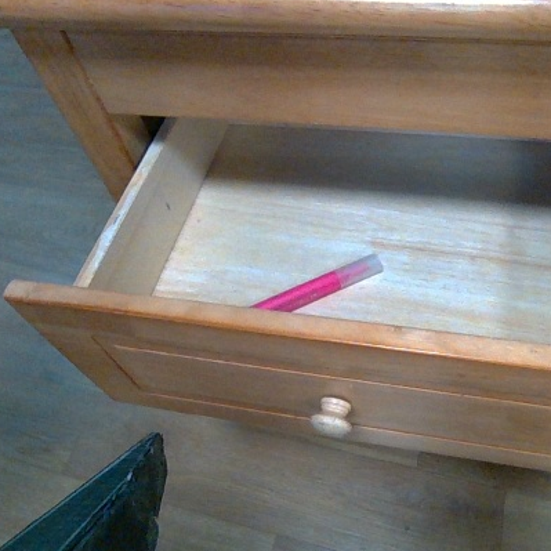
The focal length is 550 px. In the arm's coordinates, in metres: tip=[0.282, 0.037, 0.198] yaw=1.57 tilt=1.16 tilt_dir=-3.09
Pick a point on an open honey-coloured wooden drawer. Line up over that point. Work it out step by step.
Open honey-coloured wooden drawer: pixel (472, 416)
Where the gripper would land: below the image
Gap right in the image: about 0.048 m
Gap up in the image: about 0.100 m
Image right, in the arm's axes = (cos(yaw), sin(yaw)) = (cos(1.57), sin(1.57)) = (0.001, 1.000)
Image up, in the arm's axes = (-sin(yaw), cos(yaw)) = (-1.000, 0.001)
Move = gap right * image right + gap up * image up = 0.048 * (0.001, 1.000) + 0.100 * (-1.000, 0.001) = (-0.100, 0.048) m
New position = tip + move = (0.282, 0.037) + (-0.100, 0.048) = (0.182, 0.085) m
Length of the move = sqrt((-0.100)^2 + 0.048^2) = 0.111 m
Lined up already (within 0.02 m)? 0.111 >= 0.02, so no
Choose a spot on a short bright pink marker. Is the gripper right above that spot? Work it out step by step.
Short bright pink marker: pixel (315, 286)
Where the gripper would land: below the image
Gap right in the image: about -0.048 m
Gap up in the image: about 0.221 m
Image right, in the arm's axes = (cos(yaw), sin(yaw)) = (cos(1.57), sin(1.57)) = (0.001, 1.000)
Image up, in the arm's axes = (-sin(yaw), cos(yaw)) = (-1.000, 0.001)
Move = gap right * image right + gap up * image up = -0.048 * (0.001, 1.000) + 0.221 * (-1.000, 0.001) = (-0.221, -0.048) m
New position = tip + move = (0.282, 0.037) + (-0.221, -0.048) = (0.061, -0.011) m
Length of the move = sqrt((-0.221)^2 + (-0.048)^2) = 0.226 m
Lined up (within 0.02 m)? 0.226 >= 0.02, so no
